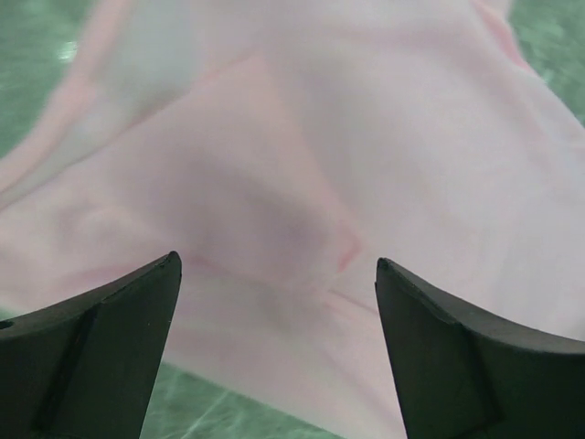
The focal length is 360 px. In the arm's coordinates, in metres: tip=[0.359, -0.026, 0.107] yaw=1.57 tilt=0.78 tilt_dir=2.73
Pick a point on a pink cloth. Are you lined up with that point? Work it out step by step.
Pink cloth: at (285, 142)
Going straight down, the gripper lands at: (230, 223)
Offset right in the image ≈ 0.037 m
Offset up in the image ≈ 0.054 m
Image right, in the arm's axes = (cos(yaw), sin(yaw)) = (cos(1.57), sin(1.57)) = (0.001, 1.000)
Image up, in the arm's axes = (-sin(yaw), cos(yaw)) = (-1.000, 0.001)
Move = offset right × image right + offset up × image up = 0.037 × (0.001, 1.000) + 0.054 × (-1.000, 0.001) = (-0.054, 0.037) m
Target = tip + move = (0.359, -0.026) + (-0.054, 0.037) = (0.305, 0.011) m
Length of the move = √((-0.054)² + 0.037²) = 0.065 m
Lined up (within 0.02 m)? 0.065 ≥ 0.02, so no
